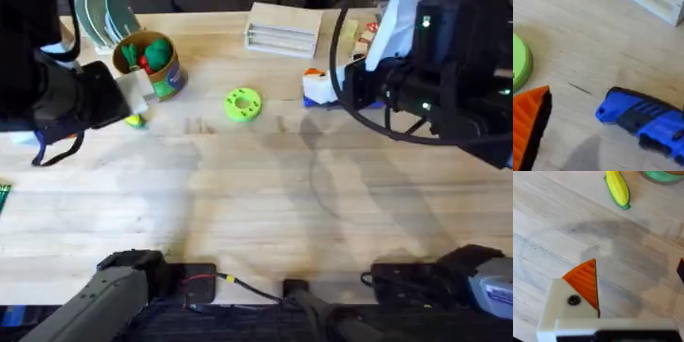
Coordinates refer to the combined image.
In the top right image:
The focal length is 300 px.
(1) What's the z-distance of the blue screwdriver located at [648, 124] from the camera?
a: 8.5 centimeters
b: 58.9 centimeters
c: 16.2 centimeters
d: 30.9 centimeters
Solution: d: 30.9 centimeters
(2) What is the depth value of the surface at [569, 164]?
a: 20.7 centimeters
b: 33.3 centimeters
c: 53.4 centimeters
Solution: b: 33.3 centimeters
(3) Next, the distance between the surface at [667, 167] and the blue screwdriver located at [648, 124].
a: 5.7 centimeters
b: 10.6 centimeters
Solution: a: 5.7 centimeters
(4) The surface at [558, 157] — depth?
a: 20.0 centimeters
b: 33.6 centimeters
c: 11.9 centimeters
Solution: b: 33.6 centimeters
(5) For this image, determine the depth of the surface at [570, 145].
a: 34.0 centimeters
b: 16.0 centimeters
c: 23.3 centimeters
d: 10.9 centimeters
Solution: a: 34.0 centimeters
